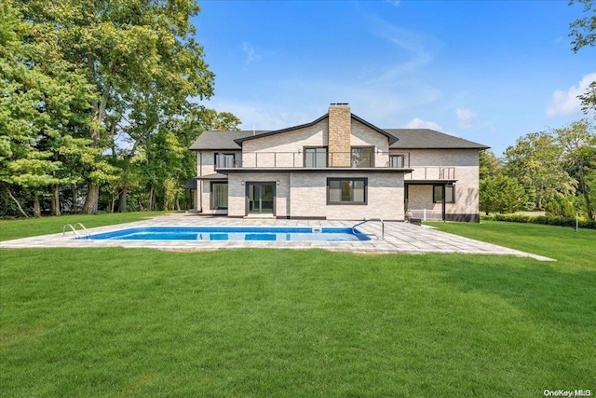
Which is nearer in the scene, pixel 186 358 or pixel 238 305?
pixel 186 358

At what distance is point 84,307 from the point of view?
13.7 ft

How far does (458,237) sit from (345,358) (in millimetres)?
9320

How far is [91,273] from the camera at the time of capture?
5594 mm

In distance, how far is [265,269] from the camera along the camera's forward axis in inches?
230

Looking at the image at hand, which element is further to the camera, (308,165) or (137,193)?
(137,193)

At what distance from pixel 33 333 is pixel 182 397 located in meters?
2.42

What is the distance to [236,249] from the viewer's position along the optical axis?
7.60 m

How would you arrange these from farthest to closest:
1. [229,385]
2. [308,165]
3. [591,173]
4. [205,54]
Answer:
[205,54] > [591,173] > [308,165] > [229,385]

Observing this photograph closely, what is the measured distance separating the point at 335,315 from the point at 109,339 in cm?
264

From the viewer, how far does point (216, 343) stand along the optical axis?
3.22 m

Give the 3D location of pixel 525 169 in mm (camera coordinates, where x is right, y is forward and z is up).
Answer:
(28823, 37938, 3772)

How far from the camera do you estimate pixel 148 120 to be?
2556cm

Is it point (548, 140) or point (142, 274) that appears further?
point (548, 140)

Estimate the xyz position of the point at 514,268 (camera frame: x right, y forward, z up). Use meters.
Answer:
(4.39, 6.08, -1.42)

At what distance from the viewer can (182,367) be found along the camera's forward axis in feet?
9.10

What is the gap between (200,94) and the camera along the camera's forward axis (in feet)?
90.4

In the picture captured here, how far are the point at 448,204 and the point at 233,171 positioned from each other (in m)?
15.2

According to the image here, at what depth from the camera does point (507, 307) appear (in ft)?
13.6

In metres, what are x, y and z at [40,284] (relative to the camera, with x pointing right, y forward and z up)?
(-4.26, 4.96, -1.42)

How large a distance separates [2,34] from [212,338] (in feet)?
74.0

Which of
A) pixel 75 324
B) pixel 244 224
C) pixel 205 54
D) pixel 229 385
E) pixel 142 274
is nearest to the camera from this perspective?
pixel 229 385

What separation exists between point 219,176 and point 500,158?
41.6m
